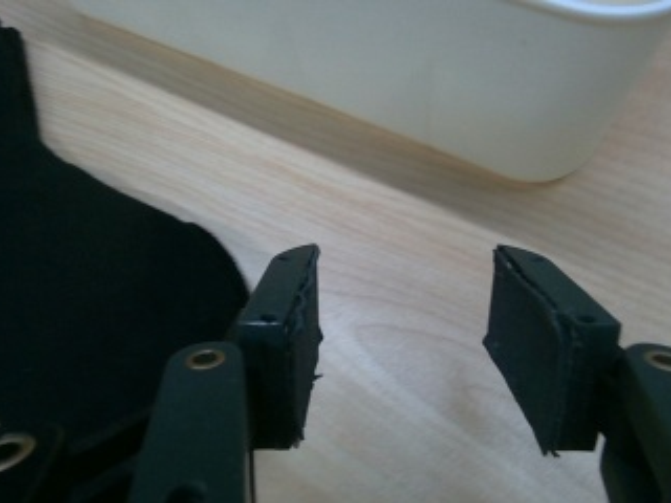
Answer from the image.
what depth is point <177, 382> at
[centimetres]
6.7 cm.

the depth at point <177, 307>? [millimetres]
163 mm.

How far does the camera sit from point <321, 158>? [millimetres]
189 mm.

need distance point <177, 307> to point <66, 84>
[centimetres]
14.4 cm.

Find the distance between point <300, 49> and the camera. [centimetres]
17.3 cm.

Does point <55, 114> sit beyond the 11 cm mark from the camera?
Yes.

